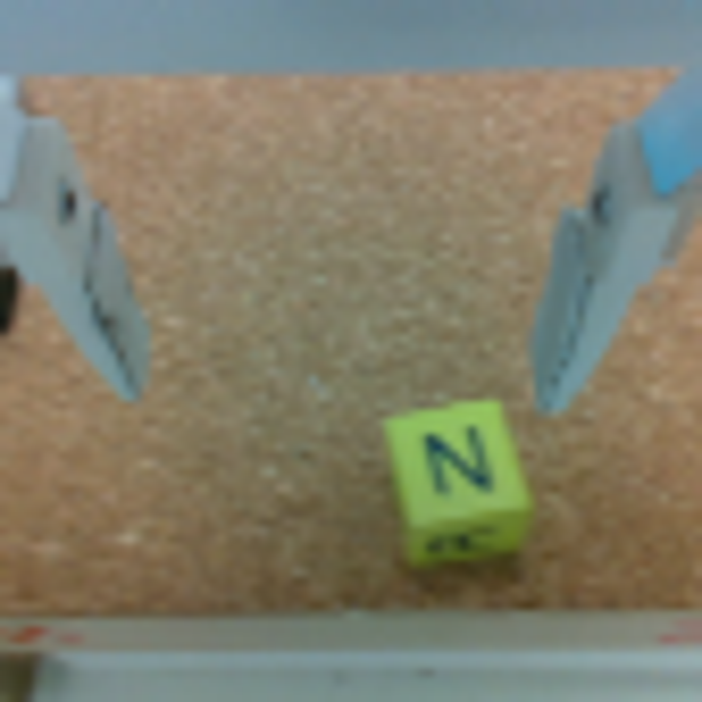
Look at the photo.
1. Give me the depth of the yellow cube. Give it in centimetres.
25.0 cm
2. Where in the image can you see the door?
not in frame
